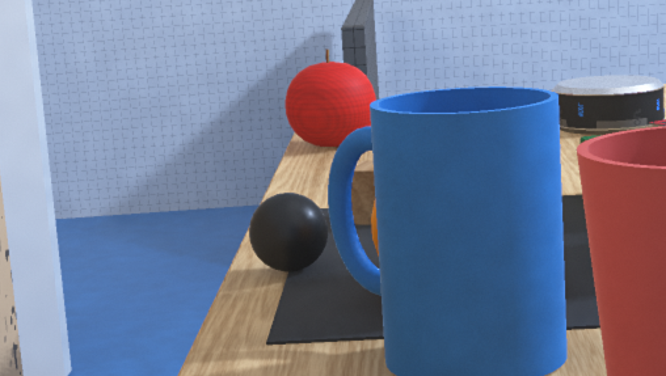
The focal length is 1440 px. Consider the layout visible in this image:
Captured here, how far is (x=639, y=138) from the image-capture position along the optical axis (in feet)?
1.412

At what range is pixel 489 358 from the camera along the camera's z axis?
53.6 centimetres

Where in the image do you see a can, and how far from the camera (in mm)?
(610, 104), 1075 mm

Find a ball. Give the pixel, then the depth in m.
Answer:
[289,232], 0.708 m

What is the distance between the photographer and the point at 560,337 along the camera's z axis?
0.553 meters

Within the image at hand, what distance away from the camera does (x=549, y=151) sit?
53.6cm

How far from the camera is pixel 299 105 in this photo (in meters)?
1.082

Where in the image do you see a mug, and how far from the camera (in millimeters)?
[462,232], 527 millimeters
